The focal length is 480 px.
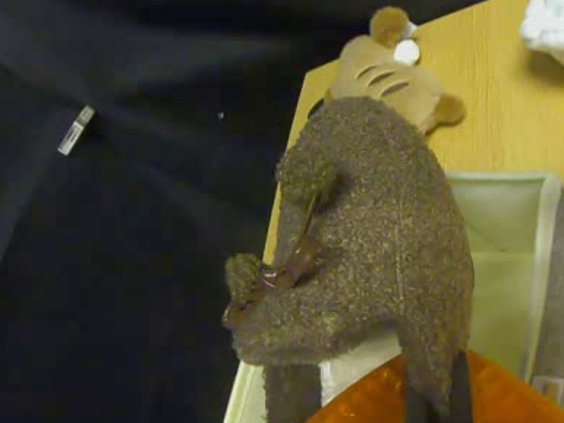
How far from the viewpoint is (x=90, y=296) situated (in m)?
0.845

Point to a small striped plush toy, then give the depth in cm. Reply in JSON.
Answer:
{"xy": [393, 72], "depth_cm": 51.8}

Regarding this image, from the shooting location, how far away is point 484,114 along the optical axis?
46.7cm

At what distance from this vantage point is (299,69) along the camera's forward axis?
0.820m

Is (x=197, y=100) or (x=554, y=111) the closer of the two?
(x=554, y=111)

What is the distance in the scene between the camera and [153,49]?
31.95 inches

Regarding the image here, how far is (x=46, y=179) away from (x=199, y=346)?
46.7 centimetres

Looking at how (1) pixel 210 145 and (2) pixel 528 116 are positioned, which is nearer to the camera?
(2) pixel 528 116

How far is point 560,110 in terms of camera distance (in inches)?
15.64

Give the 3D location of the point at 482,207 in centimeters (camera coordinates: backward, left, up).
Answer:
(-28.3, -12.5, 0.2)

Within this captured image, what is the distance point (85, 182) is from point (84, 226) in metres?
0.093

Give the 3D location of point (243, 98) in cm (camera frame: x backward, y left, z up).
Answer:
(-91.4, 8.2, 24.5)

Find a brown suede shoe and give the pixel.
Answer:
(372, 234)

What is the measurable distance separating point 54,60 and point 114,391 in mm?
691

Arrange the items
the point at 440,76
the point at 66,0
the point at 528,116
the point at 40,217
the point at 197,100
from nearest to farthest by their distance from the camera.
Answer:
the point at 528,116 → the point at 440,76 → the point at 66,0 → the point at 40,217 → the point at 197,100

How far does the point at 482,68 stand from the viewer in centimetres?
49.7

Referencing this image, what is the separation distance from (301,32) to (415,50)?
234mm

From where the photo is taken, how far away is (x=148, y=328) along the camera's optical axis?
2.939ft

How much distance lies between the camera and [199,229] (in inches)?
39.09
